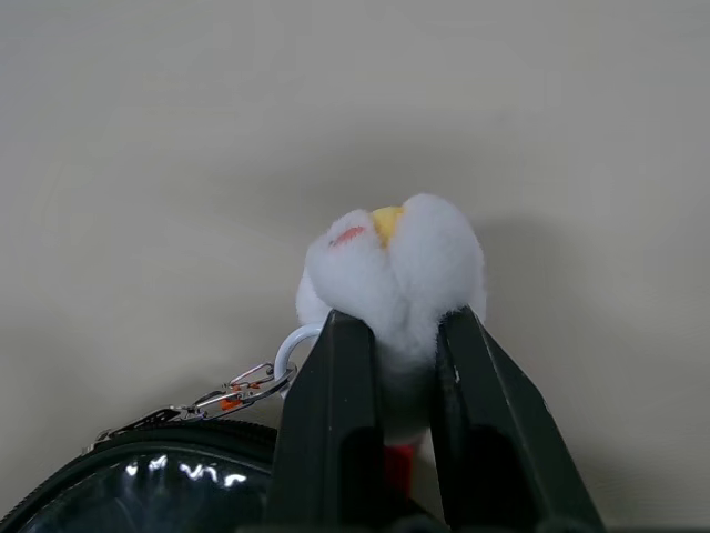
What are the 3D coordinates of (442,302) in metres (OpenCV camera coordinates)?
(0.016, 0.006, 0.075)

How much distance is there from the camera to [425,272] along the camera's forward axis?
7.5 centimetres

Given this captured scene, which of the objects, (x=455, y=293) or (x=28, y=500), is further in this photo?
(x=28, y=500)

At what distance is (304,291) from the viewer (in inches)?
3.59

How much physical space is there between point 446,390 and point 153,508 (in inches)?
3.55

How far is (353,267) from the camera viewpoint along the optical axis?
0.08 m

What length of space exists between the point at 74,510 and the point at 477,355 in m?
0.12

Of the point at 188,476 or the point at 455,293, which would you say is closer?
the point at 455,293

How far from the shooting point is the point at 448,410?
6.7 centimetres

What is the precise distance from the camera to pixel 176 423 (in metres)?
0.12

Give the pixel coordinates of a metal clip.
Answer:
[239,389]

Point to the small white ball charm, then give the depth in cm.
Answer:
(393, 261), 7.7 cm

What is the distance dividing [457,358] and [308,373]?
2.3 centimetres

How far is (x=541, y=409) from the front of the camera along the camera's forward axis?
6.4 cm

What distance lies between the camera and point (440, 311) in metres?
0.07

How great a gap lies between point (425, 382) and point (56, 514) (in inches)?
4.42

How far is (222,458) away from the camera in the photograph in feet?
0.36

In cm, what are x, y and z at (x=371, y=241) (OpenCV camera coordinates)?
(0.4, -0.4, 8.0)
